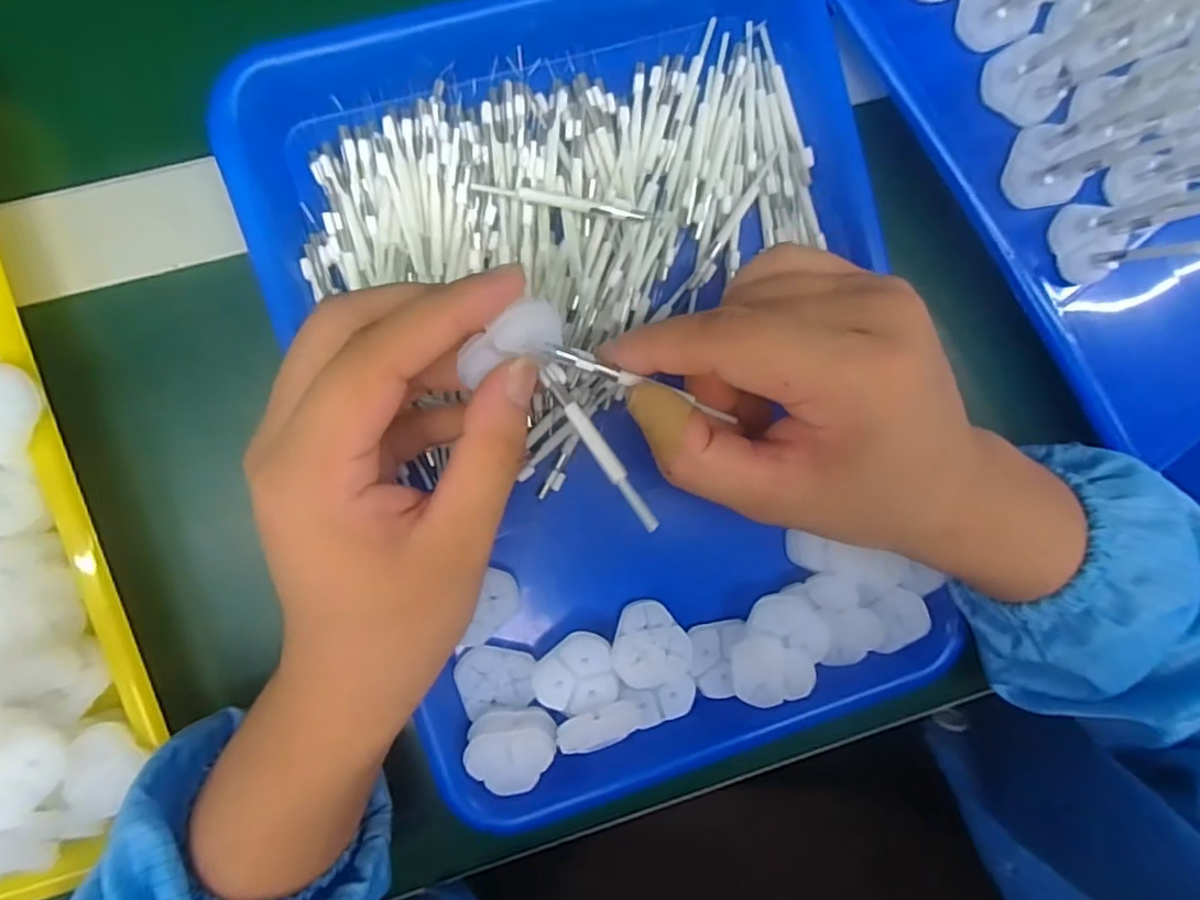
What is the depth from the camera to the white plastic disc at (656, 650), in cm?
29.8
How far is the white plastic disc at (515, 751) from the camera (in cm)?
28.6
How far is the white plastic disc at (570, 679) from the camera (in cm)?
29.3
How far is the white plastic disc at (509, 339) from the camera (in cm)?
20.4
